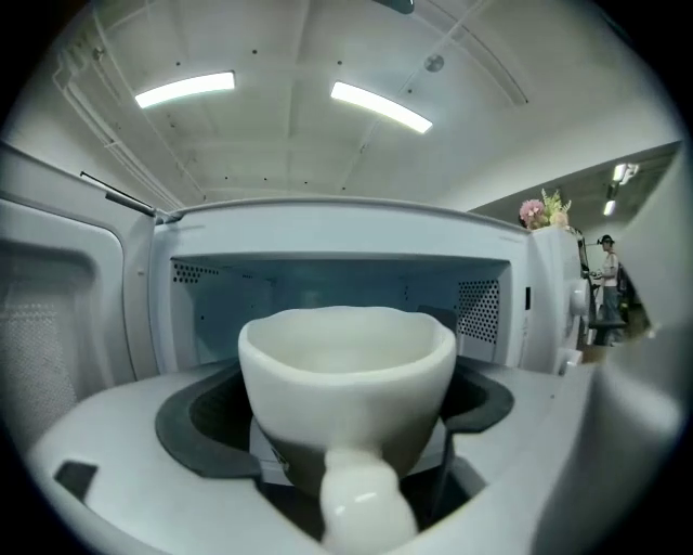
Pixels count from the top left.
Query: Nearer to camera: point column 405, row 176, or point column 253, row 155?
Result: point column 253, row 155
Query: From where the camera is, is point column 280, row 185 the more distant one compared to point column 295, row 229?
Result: yes
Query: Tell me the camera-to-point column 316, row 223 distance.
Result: 0.10 m
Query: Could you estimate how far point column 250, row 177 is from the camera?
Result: 3.64 m
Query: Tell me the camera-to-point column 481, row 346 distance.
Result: 0.14 m
